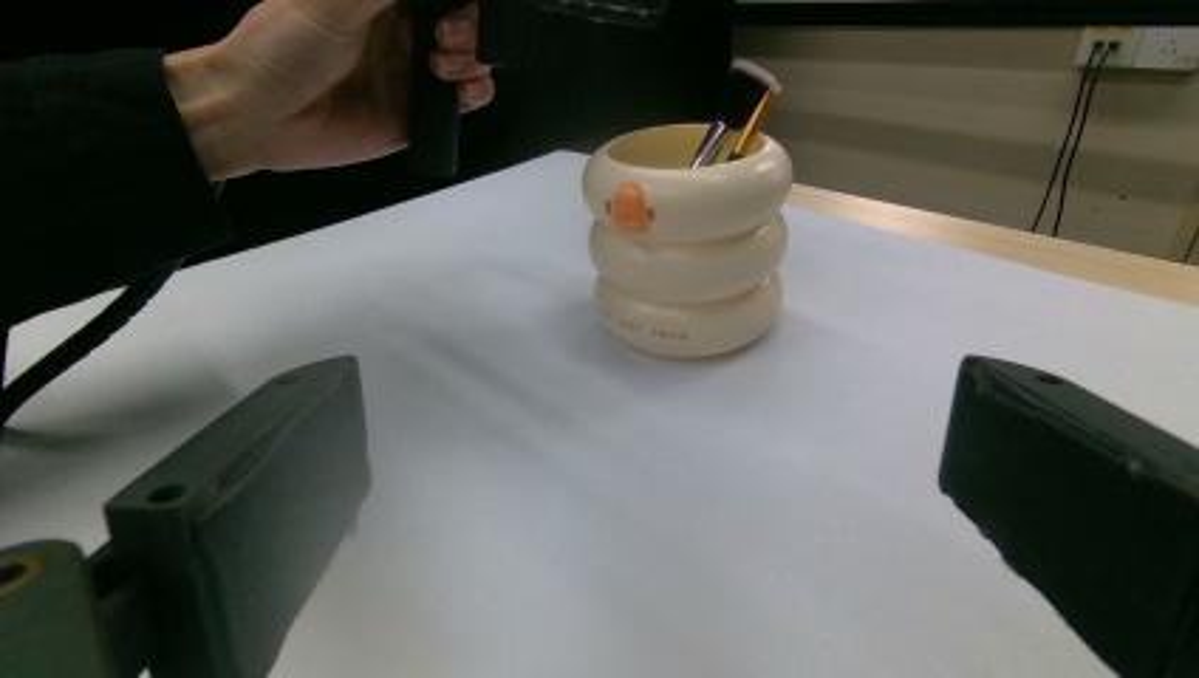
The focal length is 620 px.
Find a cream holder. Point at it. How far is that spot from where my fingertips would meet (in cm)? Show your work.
Where the fingertips would meet: pixel (647, 373), depth ≈ 11.2 cm
Cream holder: pixel (688, 227), depth ≈ 27.2 cm
Ahead = object depth - fingertip depth = 27.2 - 11.2 = 16.0 cm
Right of the fingertips ≈ 3.1 cm
Down from the fingertips ≈ -5.5 cm
Total distance = √(ahead² + right² + down²) = √(16.0² + 3.1² + (-5.5)²) = 17.2 cm
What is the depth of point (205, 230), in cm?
28.6
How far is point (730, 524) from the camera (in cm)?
22.7
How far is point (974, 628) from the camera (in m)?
0.184
